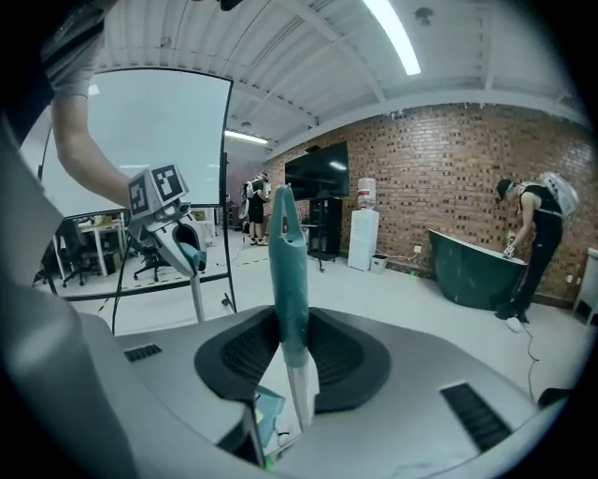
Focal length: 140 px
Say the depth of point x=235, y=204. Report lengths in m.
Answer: 4.376
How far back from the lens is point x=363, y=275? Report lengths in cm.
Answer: 165.2
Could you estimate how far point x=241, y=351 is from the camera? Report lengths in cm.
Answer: 6.6
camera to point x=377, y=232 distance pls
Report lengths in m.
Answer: 1.812
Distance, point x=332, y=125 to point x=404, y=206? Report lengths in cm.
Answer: 186.2
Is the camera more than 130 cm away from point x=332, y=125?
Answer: Yes.
